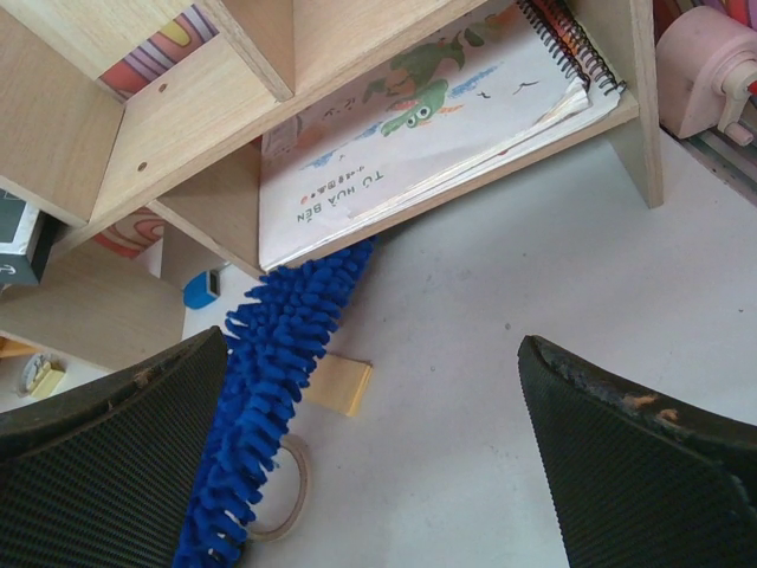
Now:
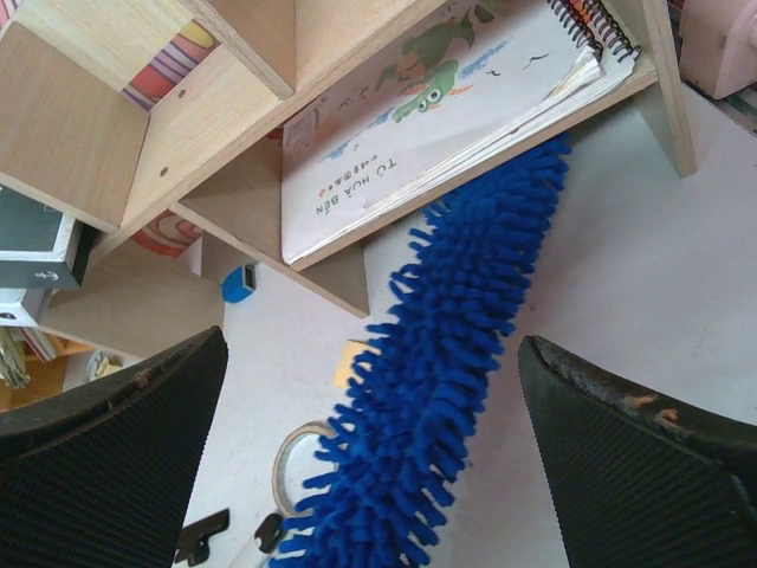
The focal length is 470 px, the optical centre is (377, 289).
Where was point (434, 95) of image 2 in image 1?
[424, 112]
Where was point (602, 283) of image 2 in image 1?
[575, 305]
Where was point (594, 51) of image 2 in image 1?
[583, 82]
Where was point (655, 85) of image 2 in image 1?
[635, 120]
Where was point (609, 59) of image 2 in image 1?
[596, 92]
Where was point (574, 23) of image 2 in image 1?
[563, 54]
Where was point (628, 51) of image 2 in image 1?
[614, 86]
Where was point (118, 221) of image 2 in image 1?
[87, 216]
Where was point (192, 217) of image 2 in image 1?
[169, 216]
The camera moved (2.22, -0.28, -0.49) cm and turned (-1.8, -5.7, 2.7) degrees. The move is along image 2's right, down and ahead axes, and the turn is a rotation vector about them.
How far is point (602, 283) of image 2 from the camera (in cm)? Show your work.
In image 1: (575, 305)
Lens distortion: small
With the camera's turn undone = (575, 305) rotated by (1.8, 5.7, -2.7) degrees = (633, 280)
Parallax in x = 633 - 602 = 31 px
Pixels from centre = 633 - 377 = 256 px
Depth = (focal length * move right - pixels from centre * move ahead) / parallax = (470 * 2.22 - 256 * (-0.49)) / 31 = (1043.4 - (-125.44)) / 31 = 1168.84 / 31 = 37.7 cm
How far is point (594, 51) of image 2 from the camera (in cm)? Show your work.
In image 1: (583, 82)
Lens distortion: small
With the camera's turn undone = (583, 82) rotated by (1.8, 5.7, -2.7) degrees = (634, 42)
Parallax in x = 634 - 594 = 40 px
Pixels from centre = 634 - 377 = 257 px
Depth = (focal length * move right - pixels from centre * move ahead) / parallax = (470 * 2.22 - 257 * (-0.49)) / 40 = (1043.4 - (-125.93)) / 40 = 1169.33 / 40 = 29.2 cm
